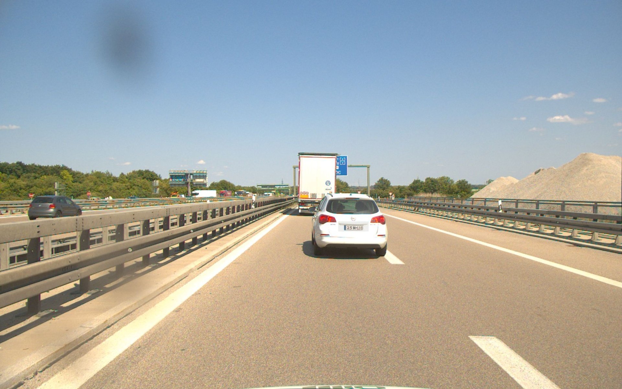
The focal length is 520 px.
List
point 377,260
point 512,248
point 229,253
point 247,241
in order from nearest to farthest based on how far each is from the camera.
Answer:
point 377,260
point 229,253
point 512,248
point 247,241

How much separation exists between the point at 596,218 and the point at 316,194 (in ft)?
65.4

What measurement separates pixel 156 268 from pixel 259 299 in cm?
310

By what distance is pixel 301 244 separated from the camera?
50.2 ft

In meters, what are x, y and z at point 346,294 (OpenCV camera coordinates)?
(0.47, 1.49, 7.94)

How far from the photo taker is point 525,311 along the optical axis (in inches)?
270

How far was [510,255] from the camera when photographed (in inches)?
512

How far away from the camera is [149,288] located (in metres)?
7.77

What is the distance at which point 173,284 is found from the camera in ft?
27.5

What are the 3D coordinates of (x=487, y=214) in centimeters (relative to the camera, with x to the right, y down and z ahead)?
(874, 113, 2668)

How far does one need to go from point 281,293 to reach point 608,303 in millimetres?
4728

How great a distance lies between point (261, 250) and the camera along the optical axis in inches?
543

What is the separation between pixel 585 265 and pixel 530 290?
3.95 m

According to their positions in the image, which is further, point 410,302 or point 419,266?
point 419,266

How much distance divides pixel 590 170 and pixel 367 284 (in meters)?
80.3

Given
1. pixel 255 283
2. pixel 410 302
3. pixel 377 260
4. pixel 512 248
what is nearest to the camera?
pixel 410 302

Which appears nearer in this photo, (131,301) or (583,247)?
(131,301)

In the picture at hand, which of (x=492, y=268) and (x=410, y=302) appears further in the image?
(x=492, y=268)

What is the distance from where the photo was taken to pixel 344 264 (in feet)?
36.6

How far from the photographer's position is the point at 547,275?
1006 cm

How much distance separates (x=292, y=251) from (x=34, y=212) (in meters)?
20.8

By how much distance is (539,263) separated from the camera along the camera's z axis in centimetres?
1176

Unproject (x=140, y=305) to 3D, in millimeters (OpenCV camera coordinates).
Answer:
(-2291, 1422, 6836)
